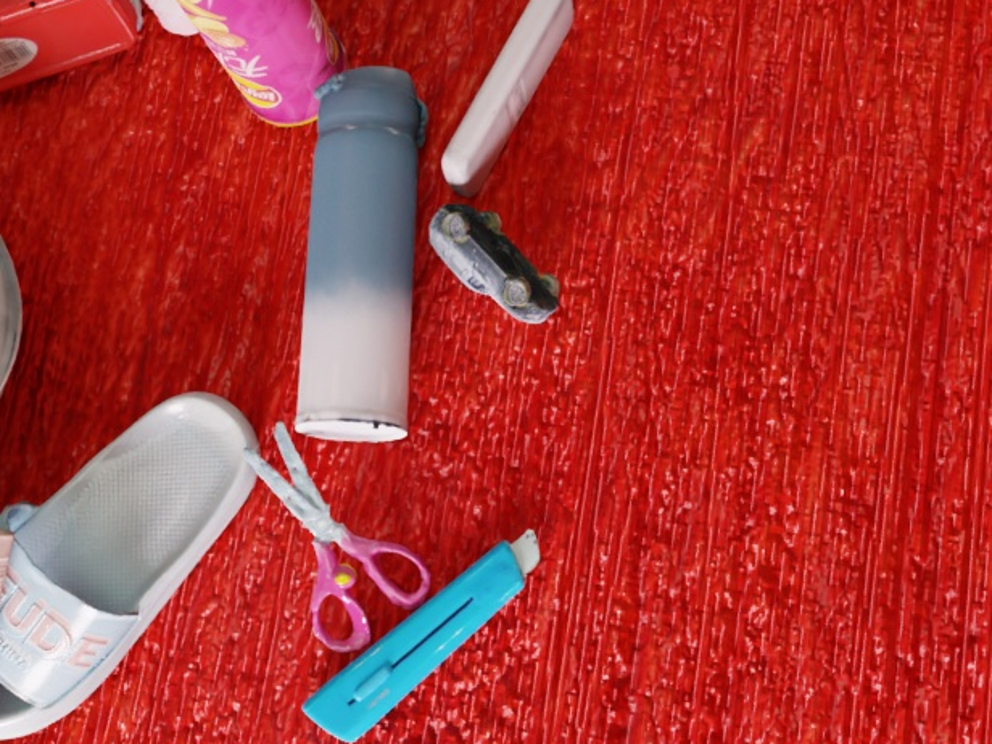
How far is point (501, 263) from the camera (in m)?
0.837
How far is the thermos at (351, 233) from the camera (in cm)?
86.0
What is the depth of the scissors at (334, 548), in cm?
82.6
